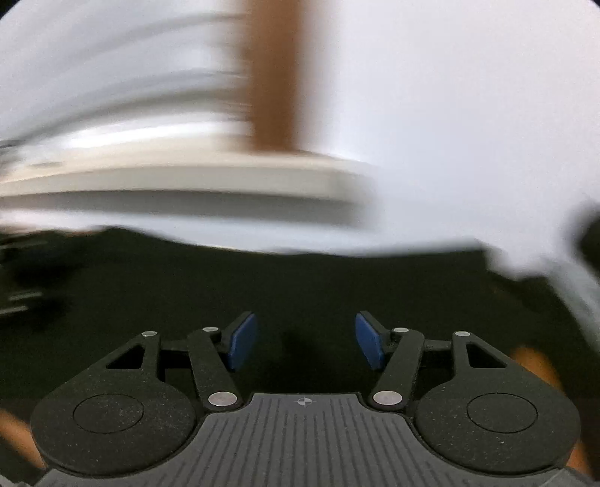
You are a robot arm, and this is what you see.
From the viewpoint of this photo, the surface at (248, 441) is 45 millimeters away.
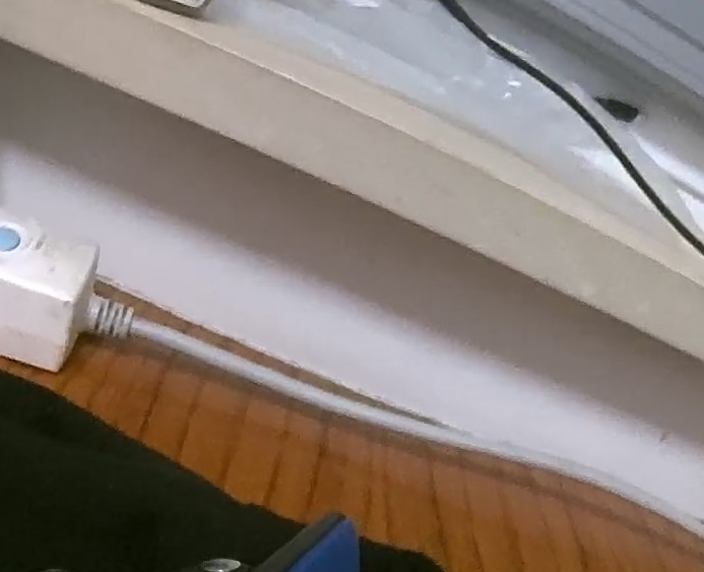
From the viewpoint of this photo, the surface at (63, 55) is 241 millimeters away.
